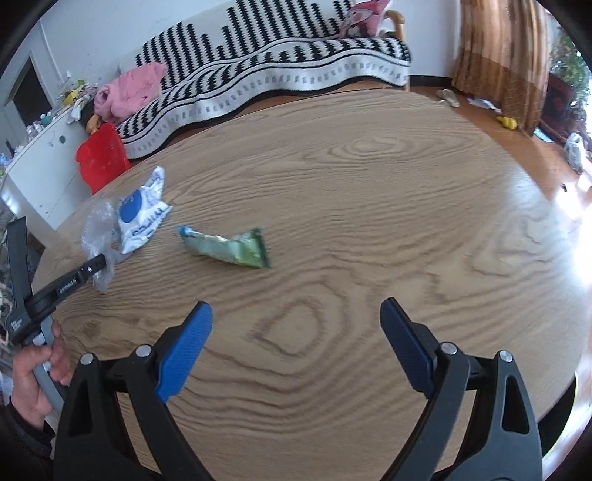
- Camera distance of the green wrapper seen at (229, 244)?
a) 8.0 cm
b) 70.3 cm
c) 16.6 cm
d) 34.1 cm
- c
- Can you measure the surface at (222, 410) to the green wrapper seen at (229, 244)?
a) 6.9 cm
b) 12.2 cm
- b
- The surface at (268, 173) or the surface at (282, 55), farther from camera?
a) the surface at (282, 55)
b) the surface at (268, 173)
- a
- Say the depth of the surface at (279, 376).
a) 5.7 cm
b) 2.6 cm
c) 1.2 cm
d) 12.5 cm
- d
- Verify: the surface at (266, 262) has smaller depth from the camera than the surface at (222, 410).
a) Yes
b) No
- b
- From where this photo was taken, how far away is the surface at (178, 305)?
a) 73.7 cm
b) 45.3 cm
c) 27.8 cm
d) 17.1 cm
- d
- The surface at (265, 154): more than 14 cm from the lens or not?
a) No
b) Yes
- b
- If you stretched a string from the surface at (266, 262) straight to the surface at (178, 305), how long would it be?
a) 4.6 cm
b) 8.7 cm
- b
